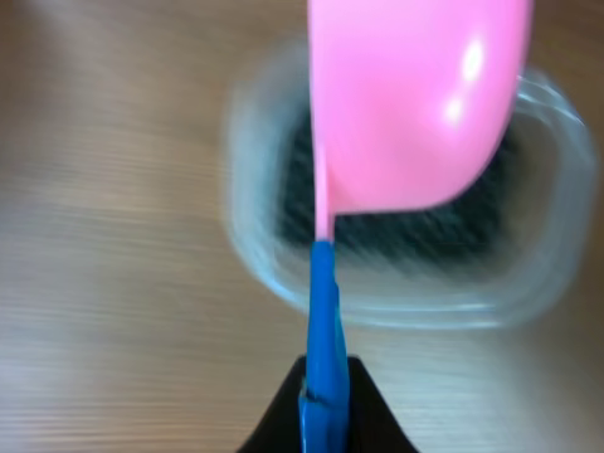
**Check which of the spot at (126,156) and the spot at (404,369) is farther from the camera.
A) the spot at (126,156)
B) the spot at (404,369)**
B

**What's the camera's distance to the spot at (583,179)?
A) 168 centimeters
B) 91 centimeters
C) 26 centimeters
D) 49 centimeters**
C

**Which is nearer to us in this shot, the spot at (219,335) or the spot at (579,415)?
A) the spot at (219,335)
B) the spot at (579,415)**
A

